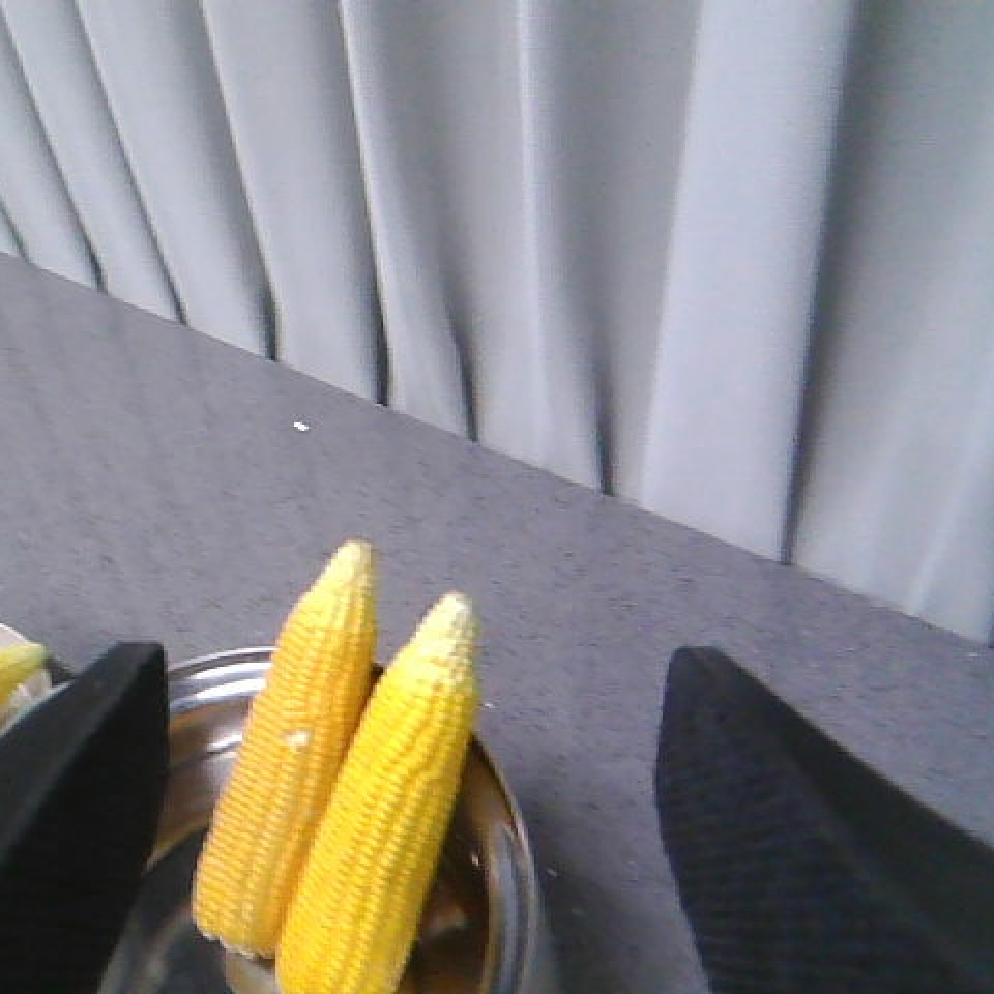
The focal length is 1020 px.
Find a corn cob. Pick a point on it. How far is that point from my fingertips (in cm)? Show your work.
Where the fingertips would meet: pixel (422, 720), depth: about 12.0 cm
Corn cob: pixel (309, 705), depth: about 42.2 cm
Forward = object depth - fingertip depth = 42.2 - 12.0 = 30.2 cm
Right of the fingertips: about -4.6 cm
Down from the fingertips: about 6.9 cm
Distance = sqrt(forward^2 + right^2 + down^2) = sqrt(30.2^2 + (-4.6)^2 + 6.9^2) = 31.3 cm
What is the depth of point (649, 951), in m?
0.49
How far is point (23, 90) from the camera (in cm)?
93.5
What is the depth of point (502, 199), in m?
0.67
